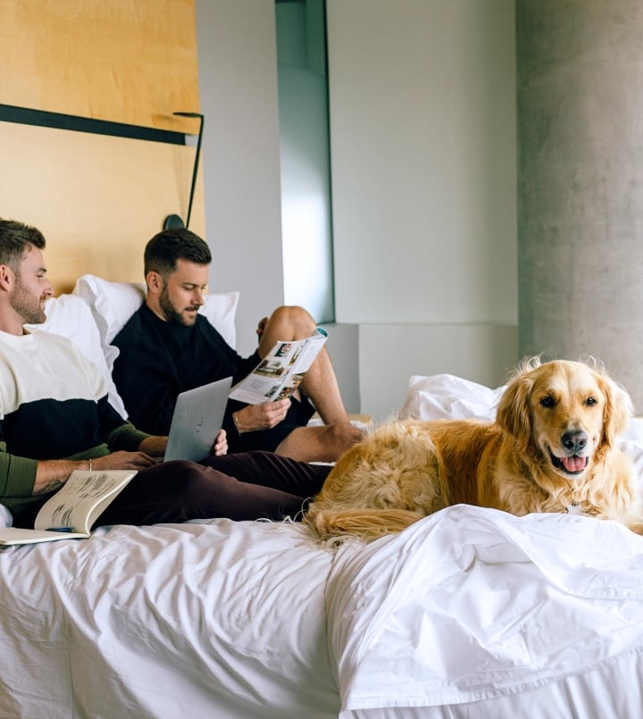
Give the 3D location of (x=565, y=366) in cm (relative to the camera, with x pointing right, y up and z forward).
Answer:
(54, -2, 191)

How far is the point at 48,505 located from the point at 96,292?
1.10 m

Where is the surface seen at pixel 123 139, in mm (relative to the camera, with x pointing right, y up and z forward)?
(-796, 884, 3486)

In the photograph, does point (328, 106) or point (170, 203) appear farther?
point (328, 106)

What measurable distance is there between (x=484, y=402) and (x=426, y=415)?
250mm

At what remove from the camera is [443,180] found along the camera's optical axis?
5.31 m

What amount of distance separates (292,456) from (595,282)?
196 centimetres

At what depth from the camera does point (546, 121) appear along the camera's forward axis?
4.22 meters

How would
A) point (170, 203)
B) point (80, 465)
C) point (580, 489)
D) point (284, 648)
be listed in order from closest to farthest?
1. point (284, 648)
2. point (580, 489)
3. point (80, 465)
4. point (170, 203)

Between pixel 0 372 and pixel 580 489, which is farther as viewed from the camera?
pixel 0 372

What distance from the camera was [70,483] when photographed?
2127 millimetres

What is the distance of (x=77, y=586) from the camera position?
1.75 metres

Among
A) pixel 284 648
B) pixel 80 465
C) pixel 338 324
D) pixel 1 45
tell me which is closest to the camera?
pixel 284 648

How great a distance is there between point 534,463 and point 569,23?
2.88 metres

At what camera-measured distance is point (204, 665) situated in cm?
160

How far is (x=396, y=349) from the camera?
5523mm

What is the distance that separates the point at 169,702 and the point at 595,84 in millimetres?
3465

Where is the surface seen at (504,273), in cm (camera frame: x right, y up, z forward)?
(110, 52, 521)

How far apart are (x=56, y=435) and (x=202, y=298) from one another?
3.13 ft

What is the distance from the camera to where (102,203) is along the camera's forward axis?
3.41m

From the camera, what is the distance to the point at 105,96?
3.40m

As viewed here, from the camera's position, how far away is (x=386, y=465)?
2.15m
